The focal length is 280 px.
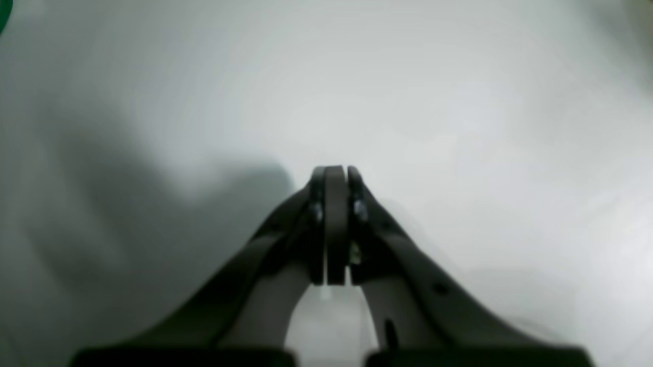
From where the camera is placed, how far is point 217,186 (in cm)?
18.3

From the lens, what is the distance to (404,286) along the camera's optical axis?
6.4cm

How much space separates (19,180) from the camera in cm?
23.1

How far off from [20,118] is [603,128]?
0.412 metres

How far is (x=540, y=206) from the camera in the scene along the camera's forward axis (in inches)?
5.12

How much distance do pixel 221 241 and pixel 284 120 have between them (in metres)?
0.089

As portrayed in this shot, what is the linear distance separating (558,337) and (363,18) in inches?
7.48

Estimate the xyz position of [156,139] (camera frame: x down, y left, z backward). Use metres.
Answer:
(-0.034, 0.126, -0.199)

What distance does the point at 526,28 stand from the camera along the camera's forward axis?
0.134 meters

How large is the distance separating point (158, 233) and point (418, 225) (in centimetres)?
17.6

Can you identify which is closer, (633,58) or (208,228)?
(633,58)

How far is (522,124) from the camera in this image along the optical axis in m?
0.133

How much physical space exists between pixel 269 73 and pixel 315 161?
6.6 centimetres

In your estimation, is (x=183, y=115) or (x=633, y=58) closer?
(x=633, y=58)

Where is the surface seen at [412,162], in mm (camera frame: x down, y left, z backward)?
(-13, -43, -147)

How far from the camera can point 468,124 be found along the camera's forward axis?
14.0cm

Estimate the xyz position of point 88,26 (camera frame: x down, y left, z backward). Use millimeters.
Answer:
(-134, 204, -227)

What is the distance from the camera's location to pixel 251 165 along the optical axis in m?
0.176

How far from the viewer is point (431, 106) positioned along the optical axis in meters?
0.146

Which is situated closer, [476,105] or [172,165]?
[476,105]

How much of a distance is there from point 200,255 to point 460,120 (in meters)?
0.179
